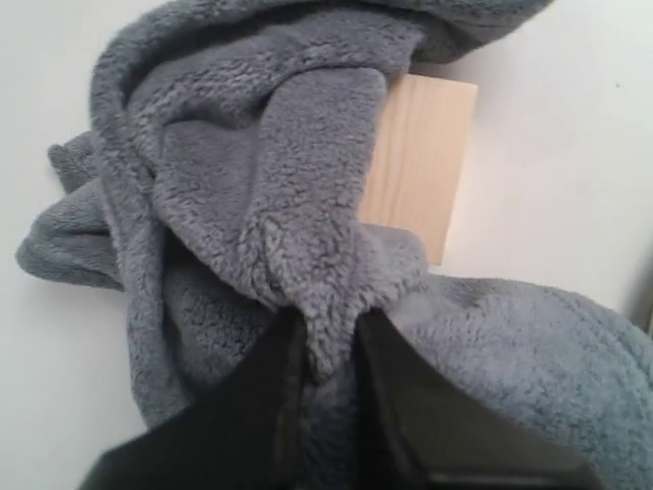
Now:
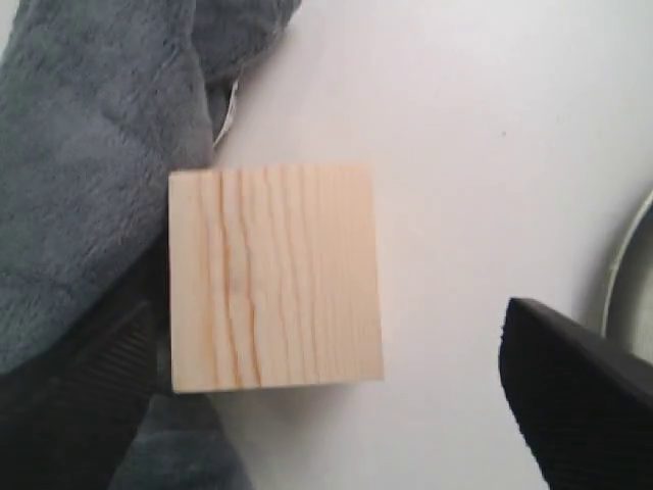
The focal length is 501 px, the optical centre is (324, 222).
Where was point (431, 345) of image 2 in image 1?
[495, 262]
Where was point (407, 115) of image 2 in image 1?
[530, 45]
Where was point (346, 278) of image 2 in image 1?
[426, 176]
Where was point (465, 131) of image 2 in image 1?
[585, 70]
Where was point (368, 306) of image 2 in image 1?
[440, 203]
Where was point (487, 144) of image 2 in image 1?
[604, 86]
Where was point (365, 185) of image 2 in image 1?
[463, 99]
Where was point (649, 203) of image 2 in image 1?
out of view
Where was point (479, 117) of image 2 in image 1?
[603, 58]
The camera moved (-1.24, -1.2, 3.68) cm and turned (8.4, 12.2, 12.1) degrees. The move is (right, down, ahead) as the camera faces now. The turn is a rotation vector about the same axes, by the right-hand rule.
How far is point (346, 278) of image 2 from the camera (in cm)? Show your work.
Same point in image 1: (426, 176)
Lens distortion: small
Without the rotation = (426, 176) rotated by (-8.4, -12.2, -12.1) degrees = (314, 241)
Shift in y = 241 - 278 = -37 px
Pixels from centre = 241 - 222 = 19 px
Depth = (focal length * move down - pixels from centre * move ahead) / shift = (501 * (-1.2) - 19 * 3.68) / (-37) = (-601.2 - 69.92) / (-37) = -671.12 / (-37) = 18.1 cm
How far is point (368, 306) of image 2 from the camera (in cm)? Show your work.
Same point in image 1: (440, 203)
Lens distortion: small
Without the rotation = (440, 203) rotated by (-8.4, -12.2, -12.1) degrees = (333, 264)
Shift in y = 264 - 306 = -42 px
Pixels from centre = 264 - 222 = 42 px
Depth = (focal length * move down - pixels from centre * move ahead) / shift = (501 * (-1.2) - 42 * 3.68) / (-42) = (-601.2 - 154.56) / (-42) = -755.76 / (-42) = 18.0 cm
